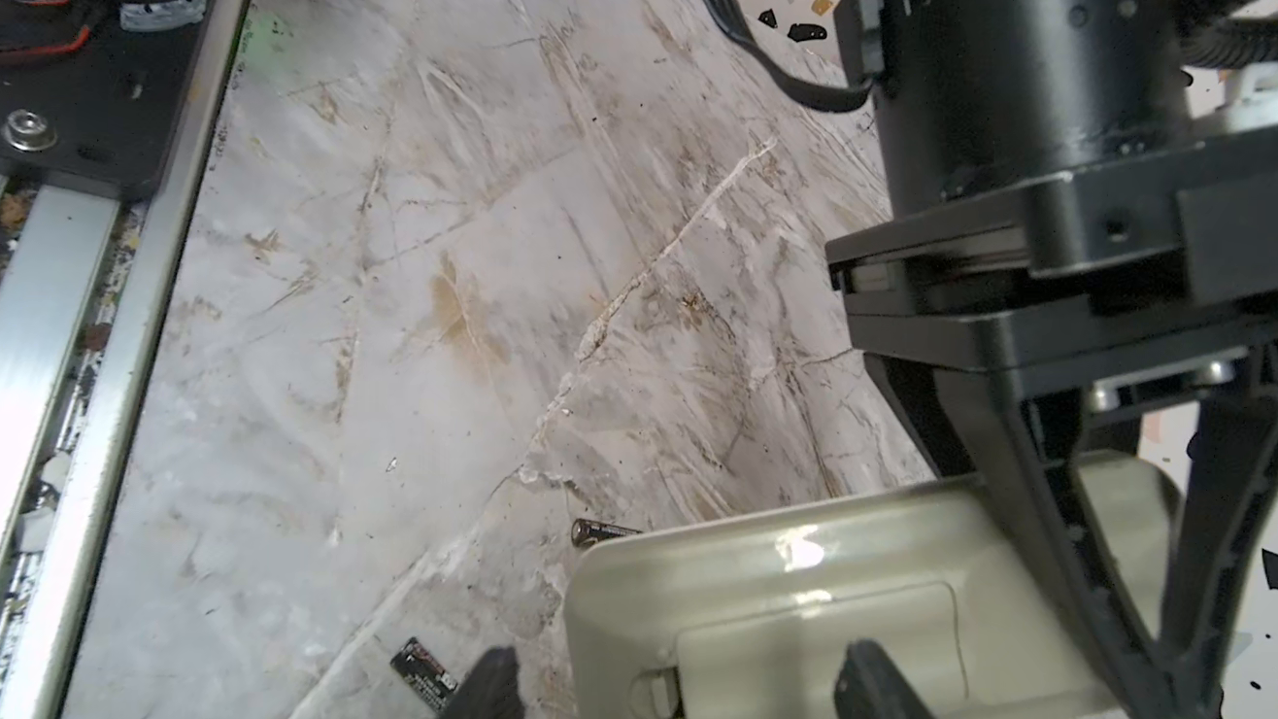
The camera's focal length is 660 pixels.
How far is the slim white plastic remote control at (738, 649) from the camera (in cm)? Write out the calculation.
Real size ≈ 9.4 cm
Opposite edges: (575, 681), (1039, 591)
Size in pixels = √((1039 − 575)² + (681 − 591)²) = 473 px
Depth = focal length × real size ÷ size in pixels = 660 × 9.4 ÷ 473 = 13.1 cm
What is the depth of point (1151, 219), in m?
0.090
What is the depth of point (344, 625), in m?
0.223
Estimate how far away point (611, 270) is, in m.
0.370
